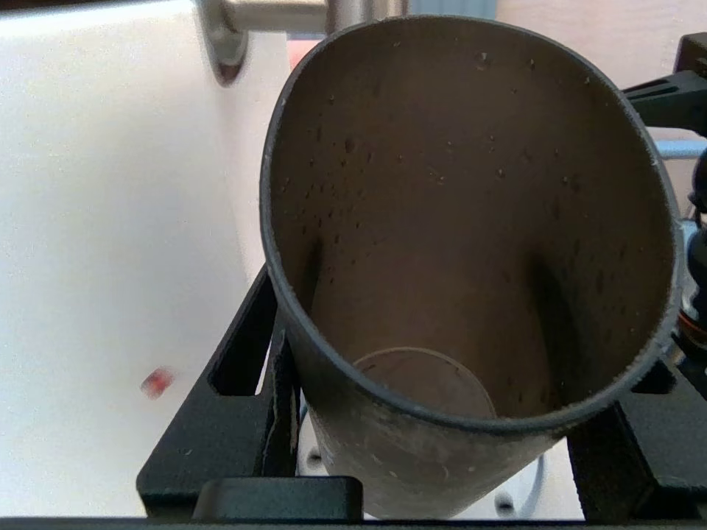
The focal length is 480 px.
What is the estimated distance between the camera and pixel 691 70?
301mm

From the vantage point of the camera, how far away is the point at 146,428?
180 mm

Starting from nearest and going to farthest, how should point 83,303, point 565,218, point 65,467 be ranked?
point 565,218 < point 83,303 < point 65,467

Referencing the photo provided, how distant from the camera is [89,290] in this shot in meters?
0.146

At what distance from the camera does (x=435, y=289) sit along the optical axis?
0.176 m

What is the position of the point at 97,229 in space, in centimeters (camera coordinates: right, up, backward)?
(-7.3, 1.0, -13.9)

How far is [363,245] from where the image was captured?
15.8cm

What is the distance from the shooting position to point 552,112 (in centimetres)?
11.6

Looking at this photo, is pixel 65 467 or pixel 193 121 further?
pixel 65 467

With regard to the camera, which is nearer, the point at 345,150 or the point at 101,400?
the point at 345,150

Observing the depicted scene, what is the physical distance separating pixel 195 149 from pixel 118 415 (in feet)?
0.321

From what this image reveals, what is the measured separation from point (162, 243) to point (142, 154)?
0.092 ft

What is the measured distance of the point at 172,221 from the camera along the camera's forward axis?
152 mm

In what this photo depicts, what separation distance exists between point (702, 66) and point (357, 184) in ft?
0.943

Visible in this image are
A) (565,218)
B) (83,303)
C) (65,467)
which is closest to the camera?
(565,218)

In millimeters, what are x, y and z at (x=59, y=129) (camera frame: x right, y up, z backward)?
(-75, 35, -125)

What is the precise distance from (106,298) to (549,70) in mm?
140

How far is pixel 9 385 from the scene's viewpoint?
0.155 metres

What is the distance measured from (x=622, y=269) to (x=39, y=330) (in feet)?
0.525

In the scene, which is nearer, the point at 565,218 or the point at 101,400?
the point at 565,218

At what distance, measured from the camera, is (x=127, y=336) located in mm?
158

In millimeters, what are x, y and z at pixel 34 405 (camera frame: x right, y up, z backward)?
(-105, -46, -161)
